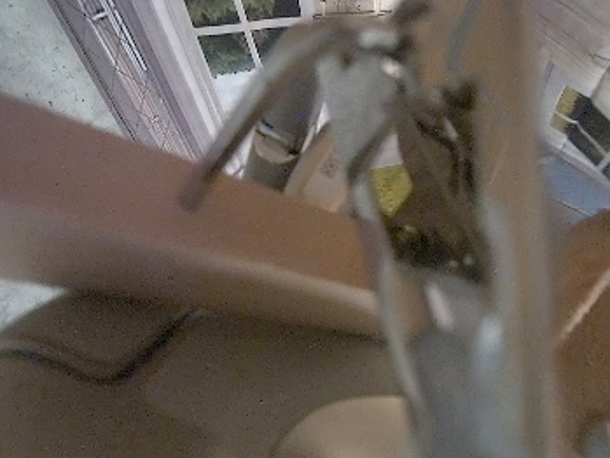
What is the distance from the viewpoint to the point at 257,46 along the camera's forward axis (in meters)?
0.585

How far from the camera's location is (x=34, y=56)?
70.2cm

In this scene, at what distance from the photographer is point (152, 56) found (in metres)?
0.640

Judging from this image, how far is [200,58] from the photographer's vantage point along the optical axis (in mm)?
624

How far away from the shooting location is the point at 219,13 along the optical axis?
56.7 cm

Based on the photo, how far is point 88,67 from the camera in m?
0.673

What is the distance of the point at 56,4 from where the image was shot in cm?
61.1

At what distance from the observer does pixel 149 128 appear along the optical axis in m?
0.728

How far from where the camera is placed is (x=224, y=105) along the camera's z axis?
2.200 ft
